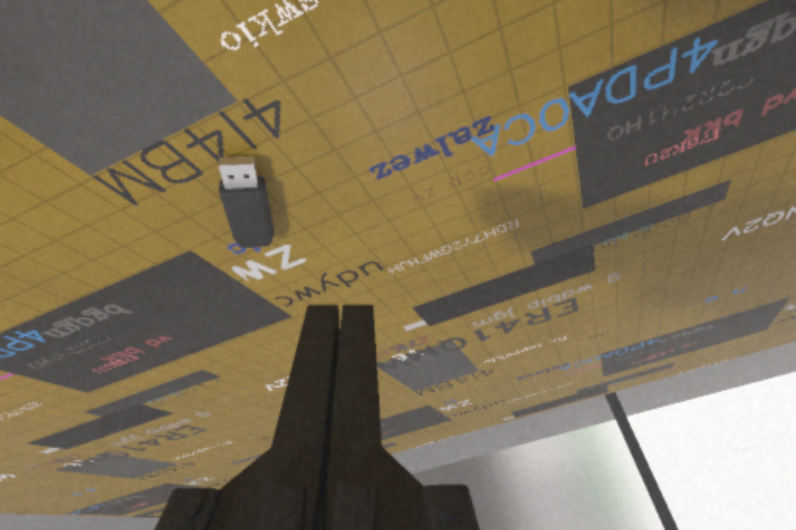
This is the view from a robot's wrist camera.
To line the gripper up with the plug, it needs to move four centimetres left.
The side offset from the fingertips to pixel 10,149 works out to eleven centimetres left.
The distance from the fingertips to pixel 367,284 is fourteen centimetres.
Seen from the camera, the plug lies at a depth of seventeen centimetres.
